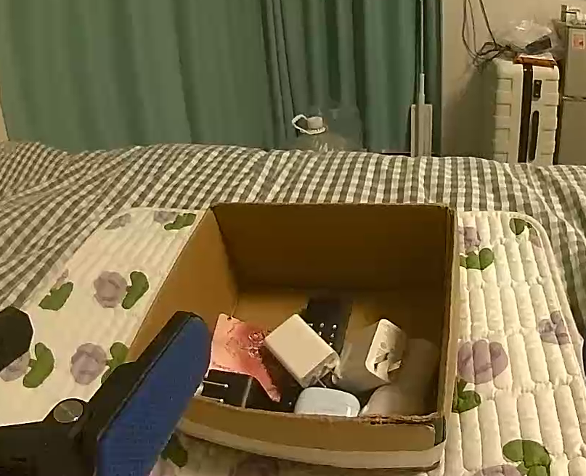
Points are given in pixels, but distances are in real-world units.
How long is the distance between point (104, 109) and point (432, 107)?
151.6 centimetres

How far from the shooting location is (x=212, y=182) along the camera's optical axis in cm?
63.0

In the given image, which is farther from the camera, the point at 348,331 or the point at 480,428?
the point at 348,331

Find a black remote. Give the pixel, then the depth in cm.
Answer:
[327,318], 39.3 cm

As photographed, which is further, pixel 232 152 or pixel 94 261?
pixel 232 152

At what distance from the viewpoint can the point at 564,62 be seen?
1.379m

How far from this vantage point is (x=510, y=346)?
33.1 centimetres

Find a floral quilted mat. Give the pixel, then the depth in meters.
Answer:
(531, 427), 0.269 meters

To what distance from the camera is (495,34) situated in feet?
5.680

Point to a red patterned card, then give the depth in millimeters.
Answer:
(237, 343), 369 millimeters

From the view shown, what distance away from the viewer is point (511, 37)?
149.8cm

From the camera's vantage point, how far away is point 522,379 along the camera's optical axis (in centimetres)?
30.1

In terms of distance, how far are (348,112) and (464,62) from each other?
620mm

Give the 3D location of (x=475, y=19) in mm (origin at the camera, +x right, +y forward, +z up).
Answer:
(802, 1742, 1000)

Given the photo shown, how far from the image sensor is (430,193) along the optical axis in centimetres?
53.8

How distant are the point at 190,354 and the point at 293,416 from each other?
6.05 inches

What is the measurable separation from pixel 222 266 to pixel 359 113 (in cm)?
191.6

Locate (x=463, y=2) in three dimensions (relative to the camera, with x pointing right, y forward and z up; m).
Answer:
(0.740, 1.729, 1.075)

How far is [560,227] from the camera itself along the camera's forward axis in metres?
0.415

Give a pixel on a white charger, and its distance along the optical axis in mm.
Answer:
(300, 348), 348 mm

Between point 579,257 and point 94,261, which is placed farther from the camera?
point 94,261

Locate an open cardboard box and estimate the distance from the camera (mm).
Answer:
(320, 434), 249 mm
